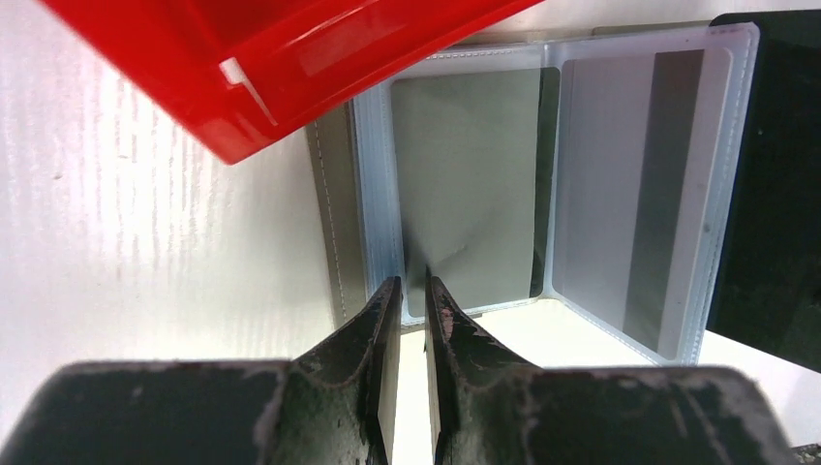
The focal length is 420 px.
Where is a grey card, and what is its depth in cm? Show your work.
Position in the image: (465, 184)
Endpoints: (464, 73), (480, 306)
Size in the image = sqrt((480 - 464)^2 + (306 - 73)^2) = 234 px
Physical size: about 8.5 cm
Depth = focal length * physical size / size in the image = 420 * 8.5 / 234 = 15.3 cm
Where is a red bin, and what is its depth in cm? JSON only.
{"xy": [290, 68], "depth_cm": 8.6}
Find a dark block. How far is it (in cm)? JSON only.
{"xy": [775, 184], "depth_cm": 10.4}
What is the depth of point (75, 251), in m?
0.119
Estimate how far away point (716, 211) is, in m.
0.109
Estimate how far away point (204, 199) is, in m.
0.125
